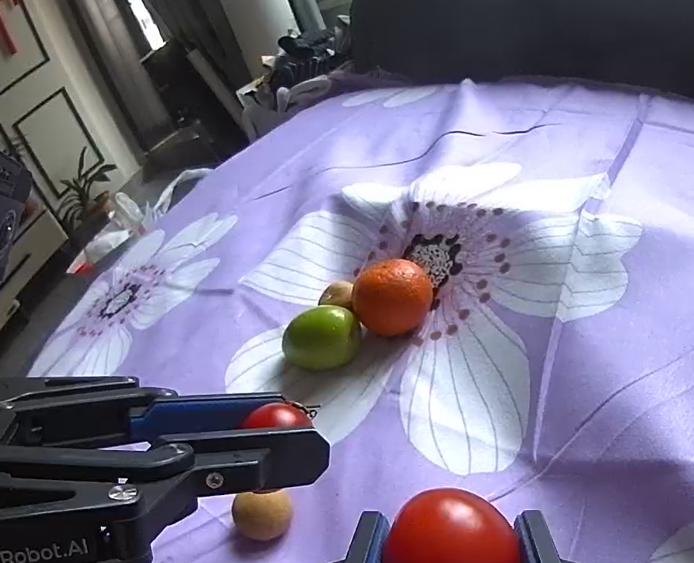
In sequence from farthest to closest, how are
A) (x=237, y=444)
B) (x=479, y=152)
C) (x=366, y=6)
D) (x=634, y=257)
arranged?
(x=366, y=6) → (x=479, y=152) → (x=634, y=257) → (x=237, y=444)

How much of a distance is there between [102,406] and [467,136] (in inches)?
13.85

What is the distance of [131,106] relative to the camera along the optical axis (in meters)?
2.338

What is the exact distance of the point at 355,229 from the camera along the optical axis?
329 mm

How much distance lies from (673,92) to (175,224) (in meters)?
0.569

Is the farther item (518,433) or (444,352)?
(444,352)

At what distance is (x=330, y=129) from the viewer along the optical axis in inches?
22.73

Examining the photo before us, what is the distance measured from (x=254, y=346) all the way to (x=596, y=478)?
0.643 feet

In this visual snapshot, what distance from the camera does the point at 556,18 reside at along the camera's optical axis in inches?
19.99

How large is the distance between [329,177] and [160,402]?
0.975 ft

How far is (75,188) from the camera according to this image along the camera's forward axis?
214.6cm

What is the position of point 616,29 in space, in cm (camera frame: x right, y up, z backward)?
(28.5, 32.1, -46.1)

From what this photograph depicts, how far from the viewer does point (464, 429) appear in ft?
0.648

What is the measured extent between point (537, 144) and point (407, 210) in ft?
0.502

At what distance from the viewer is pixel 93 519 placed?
0.083m

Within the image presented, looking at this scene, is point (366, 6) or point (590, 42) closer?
point (590, 42)

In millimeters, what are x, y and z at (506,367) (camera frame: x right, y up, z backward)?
(72, -38, -209)

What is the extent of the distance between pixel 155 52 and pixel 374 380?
55.93 inches

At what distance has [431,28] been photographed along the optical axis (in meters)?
0.634

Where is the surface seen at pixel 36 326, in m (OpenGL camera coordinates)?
(-1.277, -0.091, -1.704)

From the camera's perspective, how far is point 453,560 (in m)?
0.085

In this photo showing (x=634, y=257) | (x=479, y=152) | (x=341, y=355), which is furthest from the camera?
(x=479, y=152)

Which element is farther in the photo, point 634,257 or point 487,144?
point 487,144
